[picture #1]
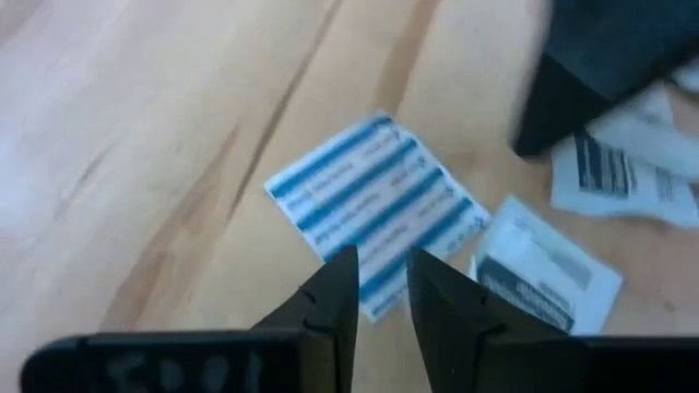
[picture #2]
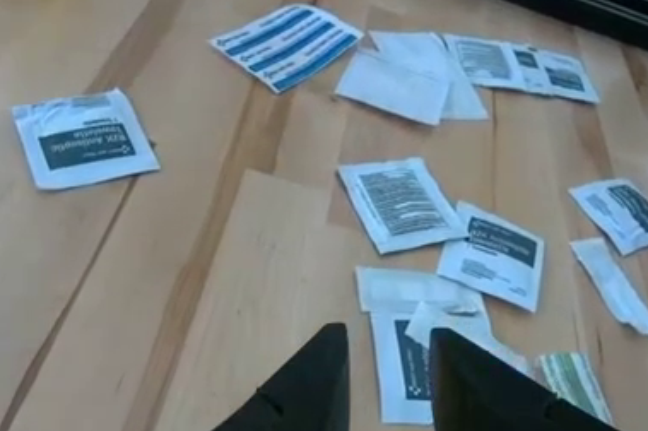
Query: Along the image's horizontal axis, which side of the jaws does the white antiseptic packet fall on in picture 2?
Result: Left.
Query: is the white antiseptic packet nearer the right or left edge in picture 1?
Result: Right.
